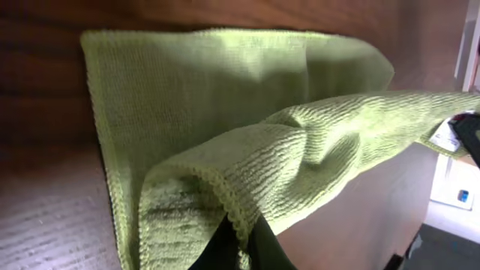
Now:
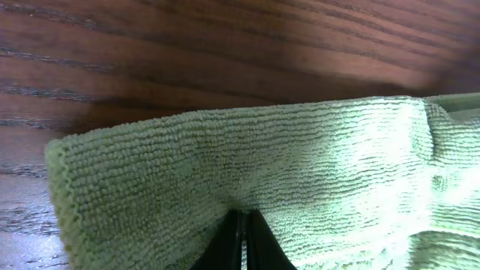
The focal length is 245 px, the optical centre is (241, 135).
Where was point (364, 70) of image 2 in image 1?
[268, 13]
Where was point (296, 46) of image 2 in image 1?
out of view
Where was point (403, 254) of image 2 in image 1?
[301, 149]
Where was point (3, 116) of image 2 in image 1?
out of view
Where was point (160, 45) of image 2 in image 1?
out of view
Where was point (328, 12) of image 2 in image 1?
out of view
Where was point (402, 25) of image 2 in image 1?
out of view
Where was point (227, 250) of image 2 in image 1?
on the gripper
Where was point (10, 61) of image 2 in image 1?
out of view
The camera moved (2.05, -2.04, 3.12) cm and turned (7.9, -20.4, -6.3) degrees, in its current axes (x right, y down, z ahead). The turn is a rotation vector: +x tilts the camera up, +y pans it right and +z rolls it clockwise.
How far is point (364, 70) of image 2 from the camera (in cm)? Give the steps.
Match in image 1: (268, 13)
Lens distortion: small
With the camera's turn undone = (268, 13) rotated by (-7.9, 20.4, 6.3) degrees = (372, 50)
Disparity in y = 50 - 70 = -20 px
Pixels from centre = 50 - 135 = -85 px
Depth = (focal length × move down - pixels from centre × move ahead) / disparity = (245 × (-2.04) - (-85) × 3.12) / (-20) = (-499.8 - (-265.2)) / (-20) = -234.6 / (-20) = 11.7 cm
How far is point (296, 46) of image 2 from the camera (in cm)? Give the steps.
Match in image 1: out of view, so can't triangulate
Estimated depth ≈ 10.2 cm
